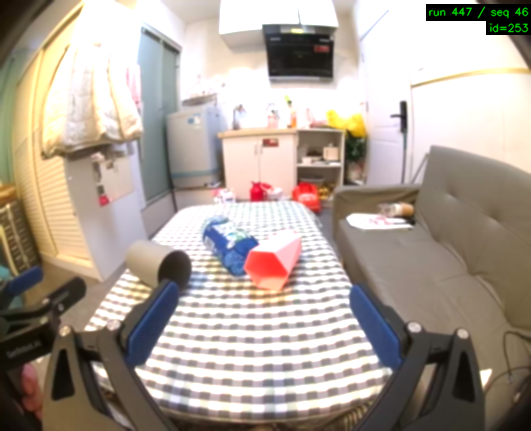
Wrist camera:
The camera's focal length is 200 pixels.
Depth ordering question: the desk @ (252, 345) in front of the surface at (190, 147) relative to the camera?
yes
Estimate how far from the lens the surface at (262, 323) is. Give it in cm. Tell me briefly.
23.0 cm or so.
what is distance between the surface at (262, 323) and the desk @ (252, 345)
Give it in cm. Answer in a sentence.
It's about 3.4 cm.
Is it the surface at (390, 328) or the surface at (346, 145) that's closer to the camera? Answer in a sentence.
The surface at (390, 328) is nearer.
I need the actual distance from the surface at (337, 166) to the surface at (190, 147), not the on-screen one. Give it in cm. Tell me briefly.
Somewhere around 147.9 cm.
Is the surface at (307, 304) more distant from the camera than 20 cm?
yes
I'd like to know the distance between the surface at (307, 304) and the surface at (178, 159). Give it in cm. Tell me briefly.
About 202.4 cm, straight-line.
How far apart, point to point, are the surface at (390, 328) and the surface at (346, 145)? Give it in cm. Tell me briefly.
216.7 cm or so.
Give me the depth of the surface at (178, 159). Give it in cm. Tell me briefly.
About 187.7 cm.
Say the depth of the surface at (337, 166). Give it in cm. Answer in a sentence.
Its depth is about 193.9 cm.
